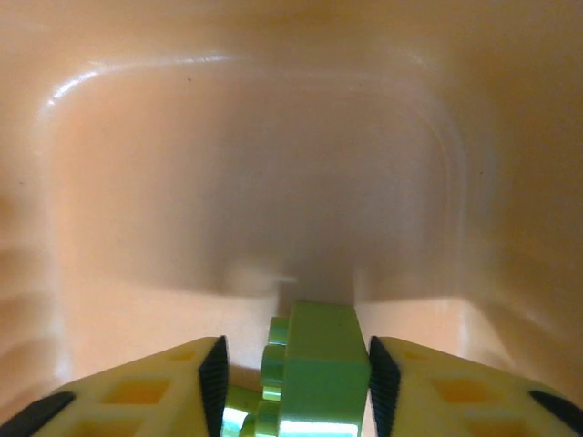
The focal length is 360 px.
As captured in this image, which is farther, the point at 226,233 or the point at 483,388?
the point at 226,233

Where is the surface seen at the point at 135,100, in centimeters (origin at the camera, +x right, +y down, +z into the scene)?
(-4.4, -3.4, 9.9)

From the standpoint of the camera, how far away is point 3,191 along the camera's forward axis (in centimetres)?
9.9

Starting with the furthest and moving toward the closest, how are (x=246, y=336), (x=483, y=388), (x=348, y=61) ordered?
(x=246, y=336), (x=348, y=61), (x=483, y=388)

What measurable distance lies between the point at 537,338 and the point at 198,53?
0.112 metres

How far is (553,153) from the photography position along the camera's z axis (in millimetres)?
74

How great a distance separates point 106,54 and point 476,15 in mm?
90

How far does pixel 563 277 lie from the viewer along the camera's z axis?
76 millimetres

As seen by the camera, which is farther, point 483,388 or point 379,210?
point 379,210

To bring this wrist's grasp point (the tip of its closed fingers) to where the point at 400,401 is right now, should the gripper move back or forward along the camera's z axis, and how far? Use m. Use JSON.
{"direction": "back", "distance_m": 0.023}

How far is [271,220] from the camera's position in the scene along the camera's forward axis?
10.5 cm

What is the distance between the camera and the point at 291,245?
4.17 inches

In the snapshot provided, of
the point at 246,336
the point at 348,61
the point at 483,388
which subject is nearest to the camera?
the point at 483,388

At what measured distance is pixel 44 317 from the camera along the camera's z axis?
11.3cm

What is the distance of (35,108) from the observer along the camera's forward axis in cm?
9.8

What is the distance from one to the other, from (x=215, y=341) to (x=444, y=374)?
51 mm

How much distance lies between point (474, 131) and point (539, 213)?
0.026 meters

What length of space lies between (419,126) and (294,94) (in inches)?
1.38

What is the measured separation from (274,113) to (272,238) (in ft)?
0.117

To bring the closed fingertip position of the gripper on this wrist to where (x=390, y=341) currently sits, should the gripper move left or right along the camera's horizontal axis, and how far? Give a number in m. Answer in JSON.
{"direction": "right", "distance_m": 0.022}

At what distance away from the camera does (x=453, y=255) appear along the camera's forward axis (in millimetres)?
102

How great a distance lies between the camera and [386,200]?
0.332ft

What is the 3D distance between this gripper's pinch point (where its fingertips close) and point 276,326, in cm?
1.1

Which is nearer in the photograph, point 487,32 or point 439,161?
point 487,32

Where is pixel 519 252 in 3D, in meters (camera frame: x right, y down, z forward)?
(0.057, 0.008, 0.089)

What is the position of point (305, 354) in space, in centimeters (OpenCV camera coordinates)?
(0.3, 2.9, 7.9)

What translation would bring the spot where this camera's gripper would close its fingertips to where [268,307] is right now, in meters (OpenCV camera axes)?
(-0.009, -0.008, 0.017)
